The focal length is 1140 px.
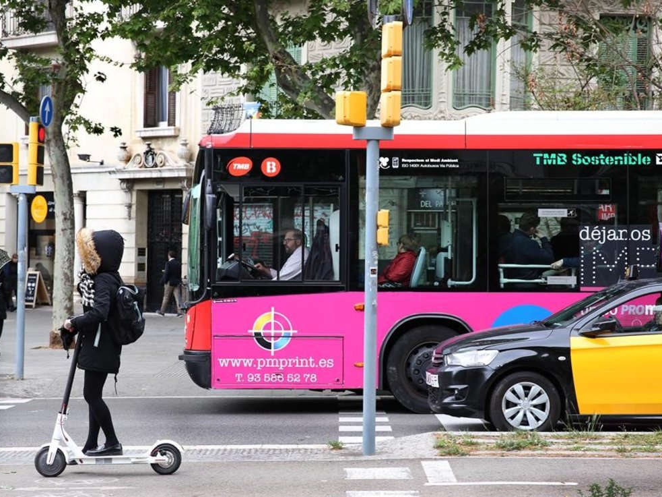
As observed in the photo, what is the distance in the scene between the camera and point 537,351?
10.5 metres

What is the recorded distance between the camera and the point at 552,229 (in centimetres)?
1253

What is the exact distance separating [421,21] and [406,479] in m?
15.1

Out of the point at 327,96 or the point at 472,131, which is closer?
the point at 472,131

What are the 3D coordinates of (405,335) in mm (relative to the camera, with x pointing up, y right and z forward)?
(-967, 832, 12631)

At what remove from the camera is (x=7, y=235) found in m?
36.2

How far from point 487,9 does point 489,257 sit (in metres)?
13.5

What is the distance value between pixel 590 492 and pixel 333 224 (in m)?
5.93

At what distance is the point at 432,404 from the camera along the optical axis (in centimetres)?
1093

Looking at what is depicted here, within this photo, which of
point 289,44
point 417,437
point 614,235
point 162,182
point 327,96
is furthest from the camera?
point 162,182

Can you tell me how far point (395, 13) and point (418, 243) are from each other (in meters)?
5.21

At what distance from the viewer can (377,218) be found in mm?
9597

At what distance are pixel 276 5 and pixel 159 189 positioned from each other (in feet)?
26.2

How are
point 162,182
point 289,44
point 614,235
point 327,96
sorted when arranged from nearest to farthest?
point 614,235, point 327,96, point 289,44, point 162,182

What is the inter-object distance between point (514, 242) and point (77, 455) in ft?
19.4

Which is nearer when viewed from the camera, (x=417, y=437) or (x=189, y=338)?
(x=417, y=437)

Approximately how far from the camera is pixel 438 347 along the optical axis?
11.4 metres

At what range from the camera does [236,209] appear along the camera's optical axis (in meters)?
12.6

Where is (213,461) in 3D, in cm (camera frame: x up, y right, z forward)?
(-178, -98, 954)

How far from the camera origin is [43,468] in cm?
853

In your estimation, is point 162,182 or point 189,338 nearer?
point 189,338

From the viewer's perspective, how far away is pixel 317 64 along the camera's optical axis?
60.9 feet

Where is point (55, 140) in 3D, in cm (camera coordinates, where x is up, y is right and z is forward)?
(195, -498, 2061)
